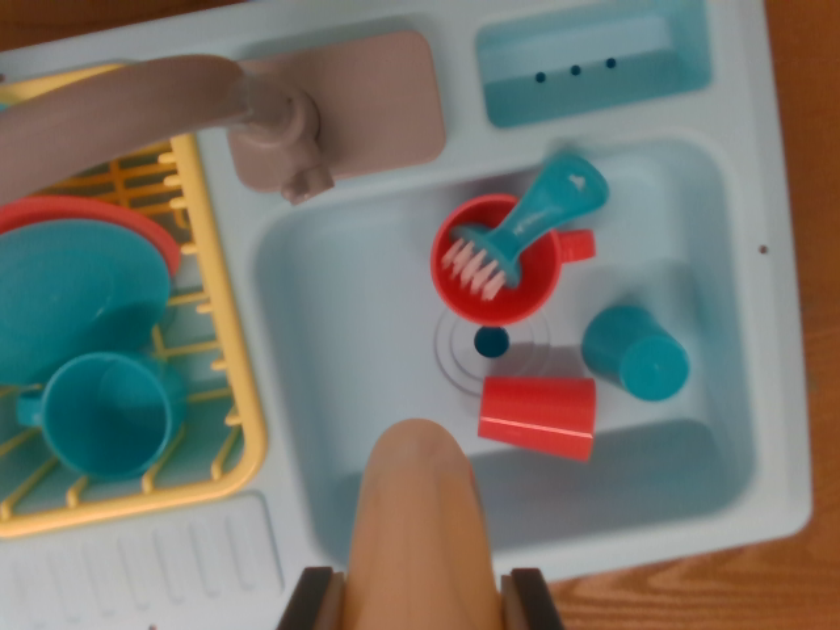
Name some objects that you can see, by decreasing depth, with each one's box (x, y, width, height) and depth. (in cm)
1. light blue toy sink: [0, 0, 811, 630]; 40.2 cm
2. teal cup: [17, 352, 168, 128]; 39.4 cm
3. red cup: [479, 377, 117, 84]; 37.6 cm
4. yellow dish rack: [0, 66, 266, 471]; 37.4 cm
5. red cup: [430, 194, 165, 133]; 36.8 cm
6. teal cup: [581, 306, 108, 96]; 35.9 cm
7. teal scrub brush: [441, 154, 168, 147]; 32.8 cm
8. red plate: [0, 196, 180, 80]; 31.0 cm

